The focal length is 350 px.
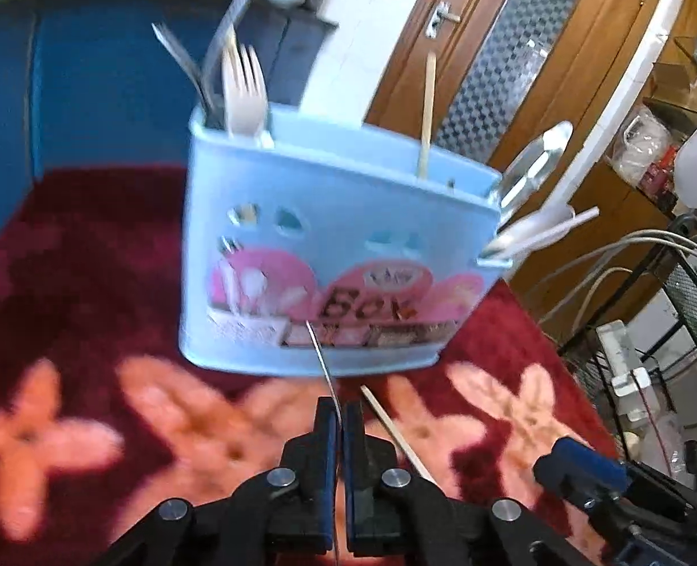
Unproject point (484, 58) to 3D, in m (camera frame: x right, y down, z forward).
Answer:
(0.543, -0.928, 1.140)

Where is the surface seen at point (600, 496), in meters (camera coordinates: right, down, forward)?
(0.122, 0.097, 0.112)

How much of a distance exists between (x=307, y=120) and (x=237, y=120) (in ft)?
0.145

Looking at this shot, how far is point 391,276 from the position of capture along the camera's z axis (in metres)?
0.173

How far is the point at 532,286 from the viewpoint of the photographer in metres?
1.297

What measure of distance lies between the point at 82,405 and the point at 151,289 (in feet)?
0.334

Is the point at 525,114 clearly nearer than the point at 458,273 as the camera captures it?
No

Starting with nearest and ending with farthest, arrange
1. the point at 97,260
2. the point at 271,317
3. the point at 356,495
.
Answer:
the point at 356,495, the point at 271,317, the point at 97,260

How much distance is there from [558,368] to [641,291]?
61.2 cm

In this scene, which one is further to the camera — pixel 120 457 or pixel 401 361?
pixel 401 361

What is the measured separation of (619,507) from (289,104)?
60.33 inches

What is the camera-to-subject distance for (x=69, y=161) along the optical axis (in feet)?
1.460

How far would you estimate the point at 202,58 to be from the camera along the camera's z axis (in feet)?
2.138

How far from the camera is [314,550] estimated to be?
5.9cm

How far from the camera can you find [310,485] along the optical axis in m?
0.073

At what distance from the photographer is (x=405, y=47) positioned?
1.192 meters

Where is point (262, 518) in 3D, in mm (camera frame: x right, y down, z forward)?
(-18, 48, 59)

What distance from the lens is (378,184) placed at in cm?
13.8

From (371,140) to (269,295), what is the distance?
4.11 inches

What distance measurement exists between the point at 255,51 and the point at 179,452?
105.7 centimetres

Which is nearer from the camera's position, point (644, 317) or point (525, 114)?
point (644, 317)

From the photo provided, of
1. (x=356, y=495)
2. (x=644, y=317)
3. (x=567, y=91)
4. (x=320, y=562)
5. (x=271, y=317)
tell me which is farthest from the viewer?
(x=567, y=91)

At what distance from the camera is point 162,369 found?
0.182 m
